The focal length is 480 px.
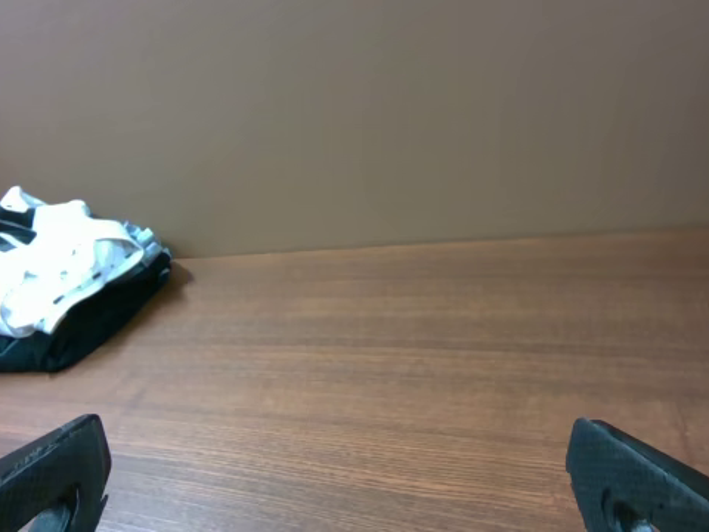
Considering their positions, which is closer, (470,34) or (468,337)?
(468,337)

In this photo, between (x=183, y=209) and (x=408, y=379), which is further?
(x=183, y=209)

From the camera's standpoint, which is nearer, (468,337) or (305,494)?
(305,494)

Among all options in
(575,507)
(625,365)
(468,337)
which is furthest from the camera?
(468,337)

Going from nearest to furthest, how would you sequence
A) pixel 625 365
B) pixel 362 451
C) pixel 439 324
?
pixel 362 451
pixel 625 365
pixel 439 324

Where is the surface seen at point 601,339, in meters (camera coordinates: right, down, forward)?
(0.206, 0.061, 0.401)

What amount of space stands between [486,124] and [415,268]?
0.185 metres

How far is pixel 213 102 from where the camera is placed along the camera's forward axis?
632 millimetres

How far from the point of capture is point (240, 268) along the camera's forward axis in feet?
2.287

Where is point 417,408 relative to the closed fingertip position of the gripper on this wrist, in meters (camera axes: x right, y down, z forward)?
(0.050, 0.075, 0.275)

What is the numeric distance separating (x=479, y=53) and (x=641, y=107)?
178mm

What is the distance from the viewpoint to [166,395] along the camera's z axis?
44.8 centimetres

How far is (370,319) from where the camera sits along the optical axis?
49.7cm

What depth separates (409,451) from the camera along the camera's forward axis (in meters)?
0.333

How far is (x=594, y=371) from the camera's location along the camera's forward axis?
36.8 centimetres

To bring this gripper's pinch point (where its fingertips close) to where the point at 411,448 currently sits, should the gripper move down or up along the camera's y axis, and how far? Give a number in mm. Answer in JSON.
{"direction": "down", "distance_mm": 93}

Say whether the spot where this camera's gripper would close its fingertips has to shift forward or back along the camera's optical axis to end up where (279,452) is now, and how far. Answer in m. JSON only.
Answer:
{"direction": "forward", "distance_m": 0.261}

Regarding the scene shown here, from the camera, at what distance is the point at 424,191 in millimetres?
611

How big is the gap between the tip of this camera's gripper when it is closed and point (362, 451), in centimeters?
26.5

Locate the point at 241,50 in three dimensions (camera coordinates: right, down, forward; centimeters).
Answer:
(-14.0, -26.5, 58.6)

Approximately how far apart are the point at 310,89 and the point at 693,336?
0.470 metres

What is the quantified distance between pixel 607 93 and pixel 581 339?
0.271 m

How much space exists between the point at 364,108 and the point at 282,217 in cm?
20.1

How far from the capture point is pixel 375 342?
0.462 meters

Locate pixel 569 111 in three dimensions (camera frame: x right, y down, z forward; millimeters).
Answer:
(233, -168, 520)

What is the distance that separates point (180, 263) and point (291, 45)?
38.0 centimetres

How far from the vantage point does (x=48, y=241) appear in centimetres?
58.7
